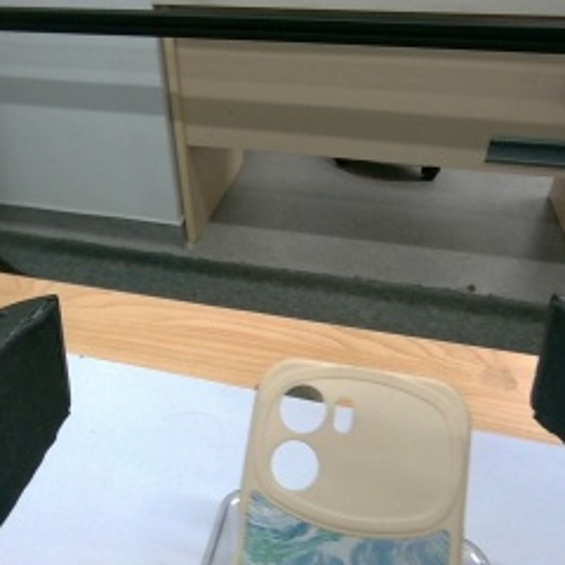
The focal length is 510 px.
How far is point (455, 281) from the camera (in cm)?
146.4
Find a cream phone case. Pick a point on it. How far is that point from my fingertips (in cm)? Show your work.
Where the fingertips would meet: pixel (295, 311), depth ≈ 11.2 cm
Cream phone case: pixel (354, 476), depth ≈ 18.8 cm
Forward = object depth - fingertip depth = 18.8 - 11.2 = 7.6 cm
Right of the fingertips ≈ 2.8 cm
Down from the fingertips ≈ 6.5 cm
Distance = sqrt(forward^2 + right^2 + down^2) = sqrt(7.6^2 + 2.8^2 + 6.5^2) = 10.4 cm
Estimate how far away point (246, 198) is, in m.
1.867
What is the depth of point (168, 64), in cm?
128.9
